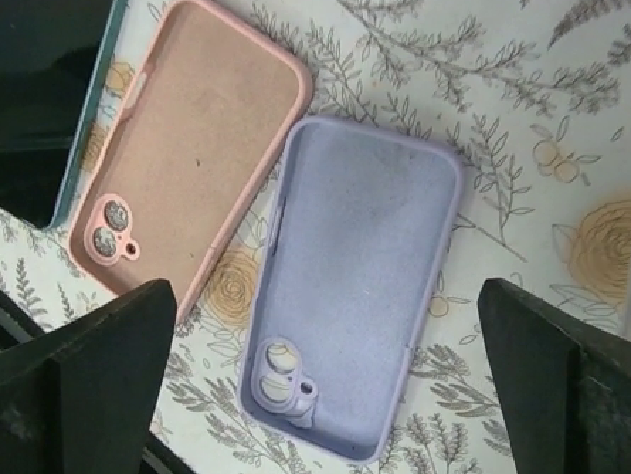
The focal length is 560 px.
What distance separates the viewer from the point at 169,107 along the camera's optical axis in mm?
259

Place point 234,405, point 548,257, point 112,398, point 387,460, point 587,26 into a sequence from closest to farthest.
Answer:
point 112,398
point 587,26
point 548,257
point 387,460
point 234,405

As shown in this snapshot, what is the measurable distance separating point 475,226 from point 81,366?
0.549ft

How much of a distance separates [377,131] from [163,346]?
0.127 m

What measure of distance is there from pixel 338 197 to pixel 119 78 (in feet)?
0.409

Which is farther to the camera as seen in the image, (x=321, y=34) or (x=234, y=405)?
(x=234, y=405)

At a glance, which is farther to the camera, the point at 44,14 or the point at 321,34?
the point at 44,14

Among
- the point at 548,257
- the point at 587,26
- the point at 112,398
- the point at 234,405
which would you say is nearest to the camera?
the point at 112,398

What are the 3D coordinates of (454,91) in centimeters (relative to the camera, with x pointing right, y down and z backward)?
(5.5, -5.7, -21.6)

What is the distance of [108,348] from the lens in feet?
0.361

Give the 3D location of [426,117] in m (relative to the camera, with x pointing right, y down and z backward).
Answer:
(0.045, -0.048, -0.222)

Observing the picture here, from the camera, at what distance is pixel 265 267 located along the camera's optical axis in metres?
0.258

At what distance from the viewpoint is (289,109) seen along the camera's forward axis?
23.8 centimetres

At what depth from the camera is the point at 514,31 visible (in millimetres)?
203

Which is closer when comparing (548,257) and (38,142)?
(548,257)

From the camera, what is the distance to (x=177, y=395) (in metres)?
0.302

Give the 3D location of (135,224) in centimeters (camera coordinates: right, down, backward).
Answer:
(-9.1, -0.6, -28.2)

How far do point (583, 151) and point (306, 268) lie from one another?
4.95 inches

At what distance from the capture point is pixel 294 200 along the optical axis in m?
0.249

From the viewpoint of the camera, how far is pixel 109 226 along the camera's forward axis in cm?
29.1

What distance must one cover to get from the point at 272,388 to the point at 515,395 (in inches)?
6.89

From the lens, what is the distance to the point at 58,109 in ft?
0.906

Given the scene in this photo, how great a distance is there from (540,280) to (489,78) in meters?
0.082
